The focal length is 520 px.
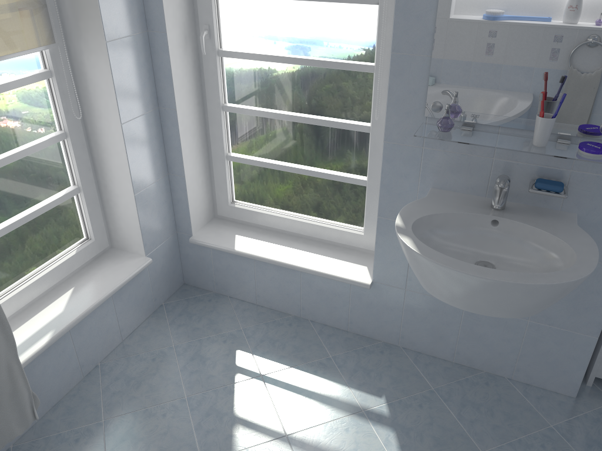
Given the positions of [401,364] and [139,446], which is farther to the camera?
[401,364]

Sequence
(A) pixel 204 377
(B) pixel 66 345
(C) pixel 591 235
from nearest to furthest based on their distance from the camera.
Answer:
(C) pixel 591 235, (B) pixel 66 345, (A) pixel 204 377

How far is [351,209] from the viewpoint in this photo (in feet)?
8.08

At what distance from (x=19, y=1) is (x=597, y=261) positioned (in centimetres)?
211

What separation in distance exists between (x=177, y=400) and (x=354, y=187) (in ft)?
3.96

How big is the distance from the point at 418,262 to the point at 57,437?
1.55 m

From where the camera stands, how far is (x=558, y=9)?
1569mm

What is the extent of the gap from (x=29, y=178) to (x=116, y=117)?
0.42 m

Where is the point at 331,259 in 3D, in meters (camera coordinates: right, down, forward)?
(0.14, 0.16, 2.49)

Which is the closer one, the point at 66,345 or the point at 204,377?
the point at 66,345

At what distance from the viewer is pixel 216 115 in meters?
2.51

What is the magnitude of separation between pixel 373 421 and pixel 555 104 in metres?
1.36

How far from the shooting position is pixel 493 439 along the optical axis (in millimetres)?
2019

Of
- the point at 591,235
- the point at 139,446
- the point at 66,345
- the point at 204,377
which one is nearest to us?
the point at 591,235

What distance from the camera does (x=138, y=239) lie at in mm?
2486

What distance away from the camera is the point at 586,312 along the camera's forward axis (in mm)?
1990

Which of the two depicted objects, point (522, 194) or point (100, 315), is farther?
point (100, 315)

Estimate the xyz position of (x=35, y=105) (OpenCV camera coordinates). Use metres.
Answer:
(-1.03, -0.46, 2.03)

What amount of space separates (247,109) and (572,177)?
4.59 feet

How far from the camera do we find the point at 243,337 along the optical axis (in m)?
2.52

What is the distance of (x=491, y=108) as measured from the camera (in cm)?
178

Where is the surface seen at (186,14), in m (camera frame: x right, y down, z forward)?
(-0.50, -0.92, 2.27)

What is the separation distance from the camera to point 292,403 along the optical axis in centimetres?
217
